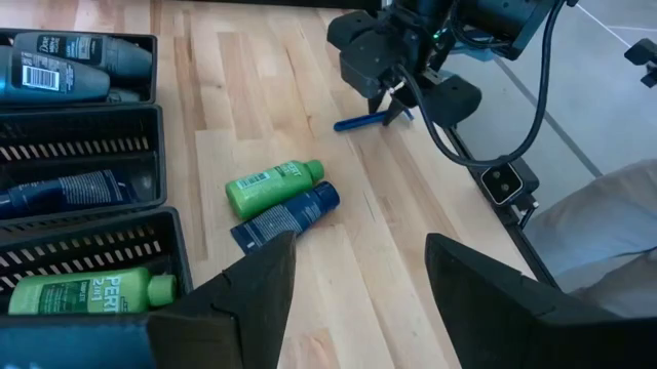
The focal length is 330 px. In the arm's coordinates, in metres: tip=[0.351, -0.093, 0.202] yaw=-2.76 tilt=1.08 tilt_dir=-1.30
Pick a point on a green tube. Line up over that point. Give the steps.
Green tube: at (273, 185)
Where the gripper would land: below the picture
Error right in the picture ≈ -0.037 m
Error up in the picture ≈ 0.155 m
Picture right, in the arm's axes = (cos(yaw), sin(yaw)) = (cos(-2.76), sin(-2.76)) = (-0.928, -0.372)
Picture up, in the arm's axes = (-sin(yaw), cos(yaw)) = (0.372, -0.928)
Move = error right × picture right + error up × picture up = -0.037 × (-0.928, -0.372) + 0.155 × (0.372, -0.928) = (0.092, -0.130) m
New position = tip + move = (0.351, -0.093) + (0.092, -0.130) = (0.443, -0.223) m
Distance to move = √(0.092² + (-0.130)²) = 0.159 m
Lined up to begin with (within 0.02 m)? 0.159 ≥ 0.02, so no
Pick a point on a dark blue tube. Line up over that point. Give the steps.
Dark blue tube: at (287, 213)
Where the gripper would land: below the picture
Error right in the picture ≈ -0.019 m
Error up in the picture ≈ 0.132 m
Picture right, in the arm's axes = (cos(yaw), sin(yaw)) = (cos(-2.76), sin(-2.76)) = (-0.928, -0.372)
Picture up, in the arm's axes = (-sin(yaw), cos(yaw)) = (0.372, -0.928)
Move = error right × picture right + error up × picture up = -0.019 × (-0.928, -0.372) + 0.132 × (0.372, -0.928) = (0.067, -0.115) m
New position = tip + move = (0.351, -0.093) + (0.067, -0.115) = (0.418, -0.208) m
Distance to move = √(0.067² + (-0.115)²) = 0.133 m
Lined up to begin with (within 0.02 m)? 0.133 ≥ 0.02, so no
